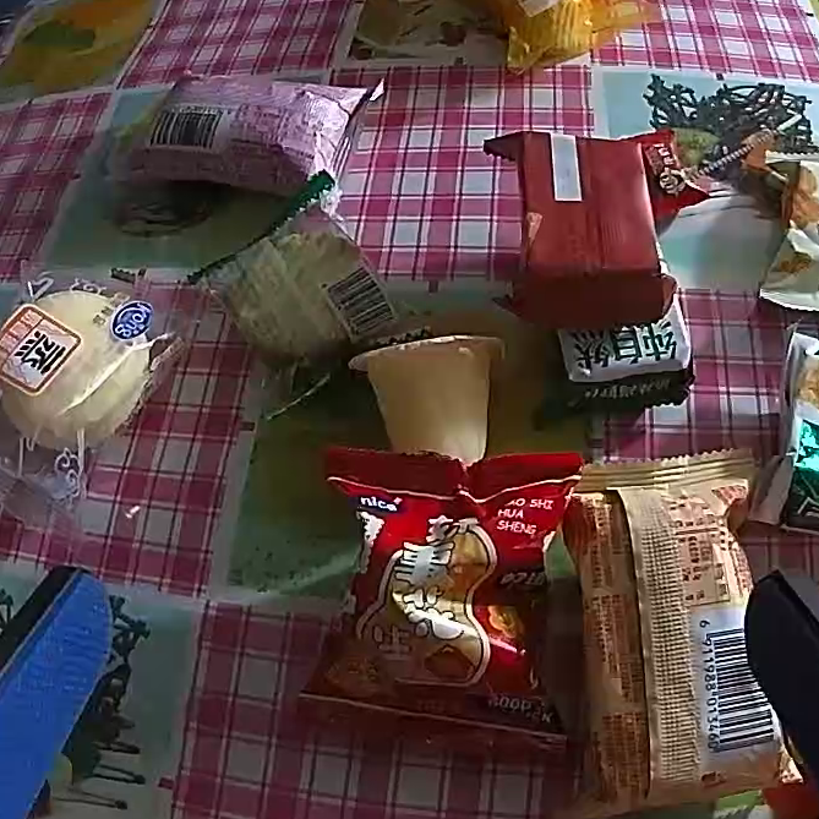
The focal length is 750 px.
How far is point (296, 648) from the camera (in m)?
0.21
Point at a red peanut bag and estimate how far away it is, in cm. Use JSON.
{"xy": [446, 596], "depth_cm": 18.2}
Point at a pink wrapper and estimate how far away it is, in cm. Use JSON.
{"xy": [238, 131], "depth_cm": 28.4}
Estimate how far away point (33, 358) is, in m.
0.22
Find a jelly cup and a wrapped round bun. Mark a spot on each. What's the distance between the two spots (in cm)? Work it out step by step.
Jelly cup: at (433, 391), depth ≈ 21.5 cm
Wrapped round bun: at (66, 364), depth ≈ 22.9 cm
Offset in the image plane ≈ 12.1 cm
Depth offset = 22.9 − 21.5 = 1.4 cm
Distance = √(offset in the image plane² + depth offset²) = √(12.1² + 1.4²) = 12.2 cm
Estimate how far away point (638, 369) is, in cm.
22.1
